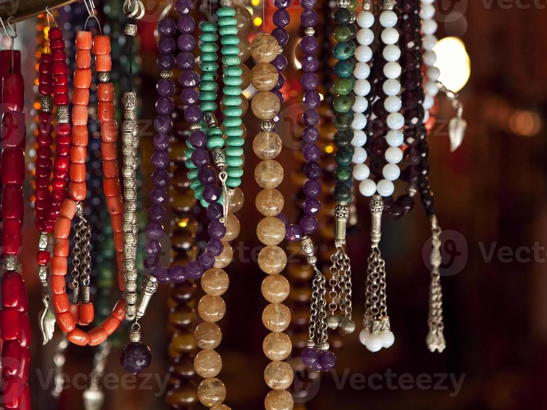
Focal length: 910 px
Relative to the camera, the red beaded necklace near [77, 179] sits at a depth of 25.3 in.
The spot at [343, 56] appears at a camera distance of 25.0 in.
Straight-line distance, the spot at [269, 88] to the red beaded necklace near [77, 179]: 5.9 in.
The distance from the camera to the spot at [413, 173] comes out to 25.8 in.
